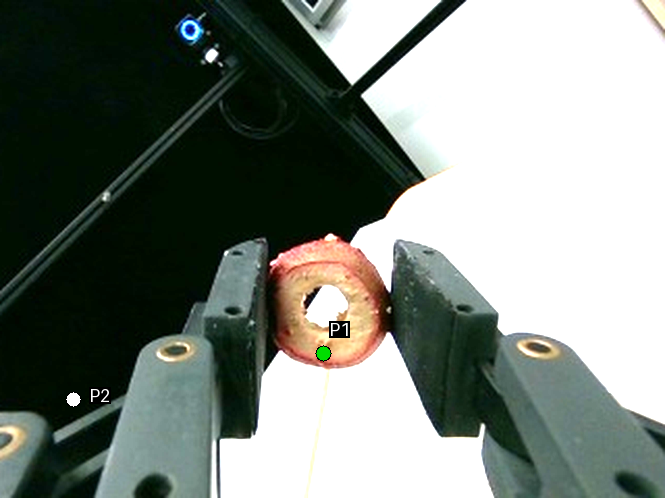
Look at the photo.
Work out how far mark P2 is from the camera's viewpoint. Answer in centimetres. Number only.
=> 111.7
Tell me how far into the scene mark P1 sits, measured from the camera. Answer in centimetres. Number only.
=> 10.1
